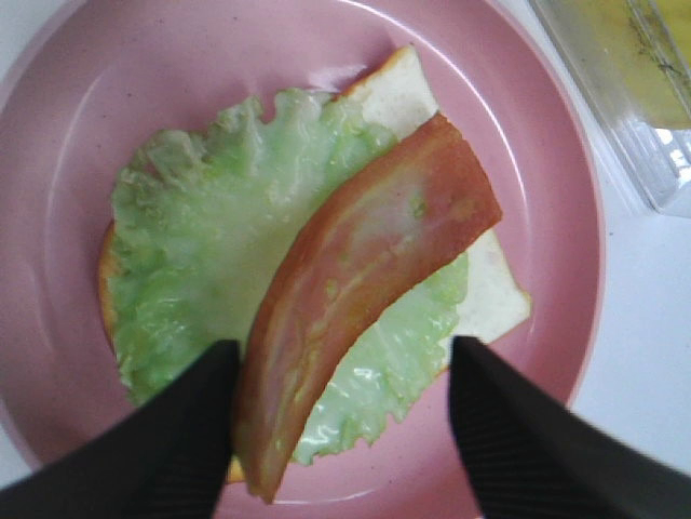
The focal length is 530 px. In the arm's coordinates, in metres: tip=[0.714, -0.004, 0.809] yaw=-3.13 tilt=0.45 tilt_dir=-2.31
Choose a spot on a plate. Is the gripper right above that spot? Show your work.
Plate: pixel (125, 70)
Where the gripper would land: (342, 375)
Gap right in the image ≈ -0.049 m
Gap up in the image ≈ 0.080 m
Image right, in the arm's axes = (cos(yaw), sin(yaw)) = (cos(-3.13), sin(-3.13)) = (-1.000, -0.012)
Image up, in the arm's axes = (-sin(yaw), cos(yaw)) = (0.012, -1.000)
Move = gap right × image right + gap up × image up = -0.049 × (-1.000, -0.012) + 0.080 × (0.012, -1.000) = (0.050, -0.079) m
Goal = tip + move = (0.714, -0.004) + (0.050, -0.079) = (0.764, -0.083) m
Distance to move = √(0.050² + (-0.079)²) = 0.093 m
Lined up (within 0.02 m)? 0.093 ≥ 0.02, so no
